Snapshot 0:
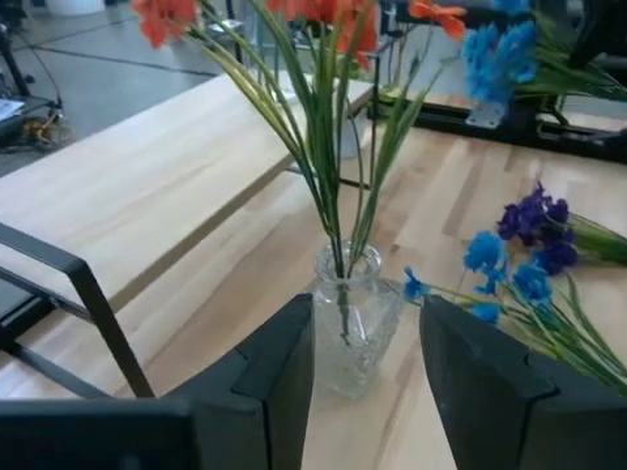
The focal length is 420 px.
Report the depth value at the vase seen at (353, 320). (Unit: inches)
Roughly 10.9 inches from the viewpoint.
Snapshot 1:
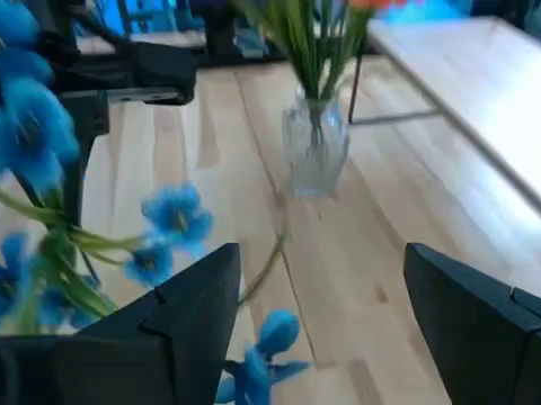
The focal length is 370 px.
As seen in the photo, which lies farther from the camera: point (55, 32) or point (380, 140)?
Probably point (380, 140).
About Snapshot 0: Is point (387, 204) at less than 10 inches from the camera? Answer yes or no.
no
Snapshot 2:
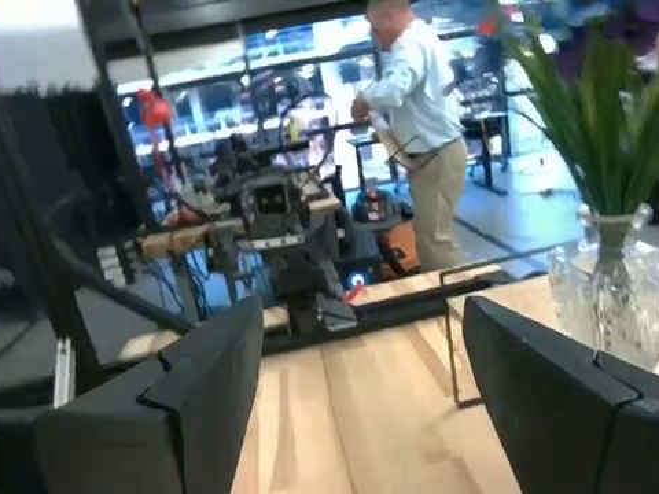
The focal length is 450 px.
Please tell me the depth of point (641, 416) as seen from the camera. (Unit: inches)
That's 2.2 inches.
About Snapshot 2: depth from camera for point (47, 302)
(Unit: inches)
About 25.8 inches.
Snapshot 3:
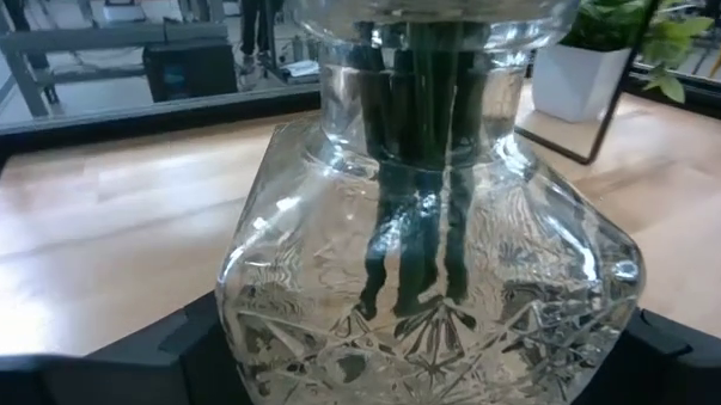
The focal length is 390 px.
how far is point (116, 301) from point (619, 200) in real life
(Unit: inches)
approx 11.8 inches
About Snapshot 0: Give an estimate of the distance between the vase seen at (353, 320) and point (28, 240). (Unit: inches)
Somewhere around 7.6 inches.
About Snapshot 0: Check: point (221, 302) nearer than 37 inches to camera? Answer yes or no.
yes
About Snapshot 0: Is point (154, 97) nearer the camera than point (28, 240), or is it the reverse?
The closer one is point (28, 240).
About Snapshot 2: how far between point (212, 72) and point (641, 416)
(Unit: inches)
About 182.3 inches, straight-line.
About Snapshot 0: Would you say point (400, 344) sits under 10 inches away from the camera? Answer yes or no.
no
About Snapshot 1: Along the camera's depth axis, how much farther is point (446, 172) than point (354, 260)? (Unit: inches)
3.9 inches.
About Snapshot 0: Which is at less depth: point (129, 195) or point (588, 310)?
I'd say point (129, 195).
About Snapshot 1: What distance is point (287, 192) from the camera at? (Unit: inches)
Depth: 17.8 inches.
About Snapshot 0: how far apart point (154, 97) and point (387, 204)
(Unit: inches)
The distance is about 125.2 inches.
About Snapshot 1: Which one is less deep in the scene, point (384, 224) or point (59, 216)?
Should be point (59, 216).
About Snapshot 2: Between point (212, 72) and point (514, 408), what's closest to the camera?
Point (514, 408) sits closer.
